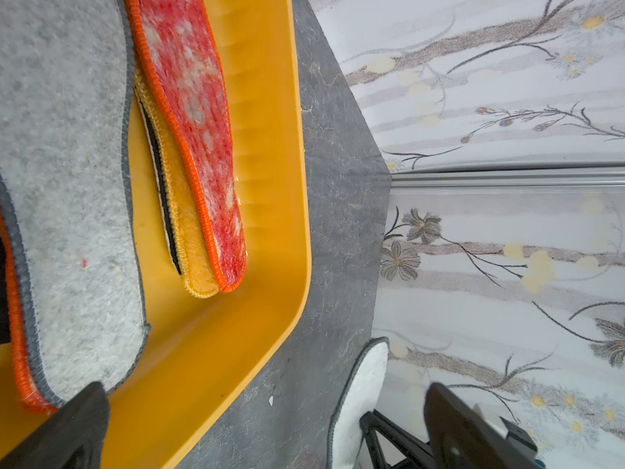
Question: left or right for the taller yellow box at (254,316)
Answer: From what I can see, left.

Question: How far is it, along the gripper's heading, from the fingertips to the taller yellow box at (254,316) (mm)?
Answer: 149 mm ahead.

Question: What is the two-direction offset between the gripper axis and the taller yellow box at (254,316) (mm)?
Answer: You'd move 13 mm left and 103 mm down.

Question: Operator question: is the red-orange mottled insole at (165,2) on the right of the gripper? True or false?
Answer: False

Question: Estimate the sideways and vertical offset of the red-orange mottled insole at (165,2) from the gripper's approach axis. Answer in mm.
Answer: Move 66 mm left and 119 mm up.

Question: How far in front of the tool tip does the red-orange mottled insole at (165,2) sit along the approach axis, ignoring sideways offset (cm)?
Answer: Approximately 17.1 cm.

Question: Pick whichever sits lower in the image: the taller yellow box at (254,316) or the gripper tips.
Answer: The gripper tips are lower in the image.

